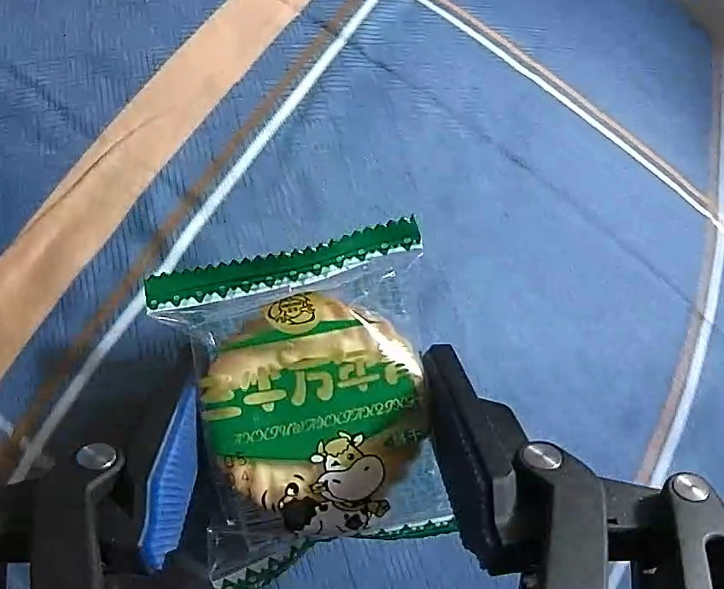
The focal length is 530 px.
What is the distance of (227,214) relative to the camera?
158mm

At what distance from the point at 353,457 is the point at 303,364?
0.022 metres

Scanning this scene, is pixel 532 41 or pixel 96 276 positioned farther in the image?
pixel 532 41

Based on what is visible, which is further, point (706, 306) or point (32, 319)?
point (706, 306)

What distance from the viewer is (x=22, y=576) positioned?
0.114m

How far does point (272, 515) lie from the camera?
0.339ft

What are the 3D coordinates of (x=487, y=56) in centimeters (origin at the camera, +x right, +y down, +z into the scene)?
(5.5, -9.8, 20.2)

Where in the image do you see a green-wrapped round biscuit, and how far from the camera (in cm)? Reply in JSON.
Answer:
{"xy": [311, 404], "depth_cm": 10.5}

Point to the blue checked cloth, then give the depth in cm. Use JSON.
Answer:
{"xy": [60, 80], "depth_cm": 15.0}

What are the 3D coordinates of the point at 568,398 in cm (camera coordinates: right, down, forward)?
(7.4, 3.9, 17.7)

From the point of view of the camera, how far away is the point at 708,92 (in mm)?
250

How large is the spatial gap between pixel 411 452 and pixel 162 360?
3.06 inches

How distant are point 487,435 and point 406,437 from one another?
0.024 metres

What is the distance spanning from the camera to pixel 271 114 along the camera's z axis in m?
0.169

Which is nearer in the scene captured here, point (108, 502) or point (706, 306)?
point (108, 502)

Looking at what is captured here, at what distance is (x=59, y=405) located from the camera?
13.2cm

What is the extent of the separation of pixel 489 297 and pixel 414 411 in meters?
0.079

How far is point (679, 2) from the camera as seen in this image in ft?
0.881

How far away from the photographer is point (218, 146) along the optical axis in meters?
0.161
